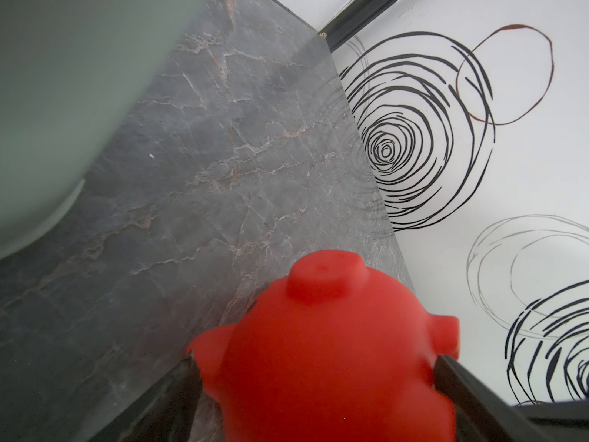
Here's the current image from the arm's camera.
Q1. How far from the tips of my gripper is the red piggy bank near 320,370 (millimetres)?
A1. 18 mm

